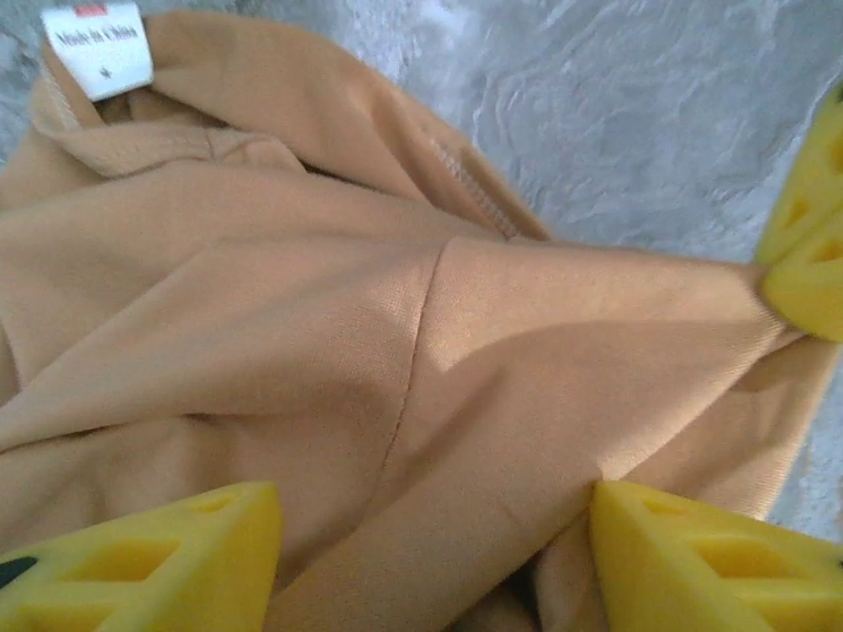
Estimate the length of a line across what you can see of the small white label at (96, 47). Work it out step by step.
True size ≈ 2.4 cm
Opposite edges: (59, 58), (145, 35)
Size in pixels = √((145 - 59)² + (58 - 35)²) = 89 px
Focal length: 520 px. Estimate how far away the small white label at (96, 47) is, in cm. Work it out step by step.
Depth = focal length × true size / size in pixels = 520 × 2.4 / 89 = 14.0 cm
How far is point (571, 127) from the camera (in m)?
0.173
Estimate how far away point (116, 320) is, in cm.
10.5
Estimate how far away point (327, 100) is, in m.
0.142
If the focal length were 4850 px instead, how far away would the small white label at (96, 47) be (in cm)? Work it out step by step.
Depth = focal length × true size / size in pixels = 4850 × 2.4 / 89 = 130.8 cm
